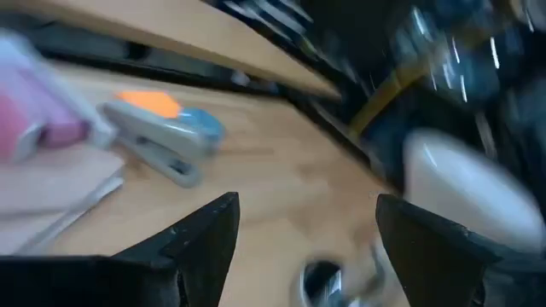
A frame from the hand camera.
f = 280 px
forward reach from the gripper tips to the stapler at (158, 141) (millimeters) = 181
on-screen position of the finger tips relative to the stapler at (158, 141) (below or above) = below
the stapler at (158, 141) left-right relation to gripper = left
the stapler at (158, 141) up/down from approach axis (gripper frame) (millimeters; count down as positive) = 29
